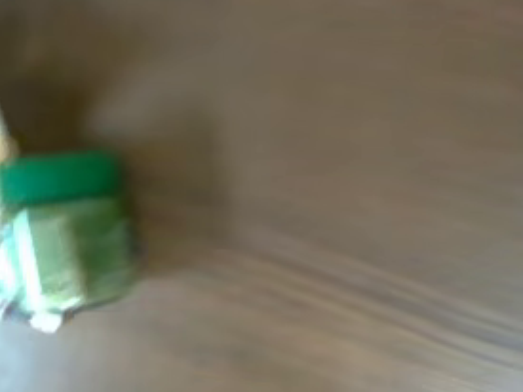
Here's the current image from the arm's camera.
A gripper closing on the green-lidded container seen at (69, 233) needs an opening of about 6.8 cm.
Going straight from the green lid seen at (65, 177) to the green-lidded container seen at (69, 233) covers 3.4 cm.
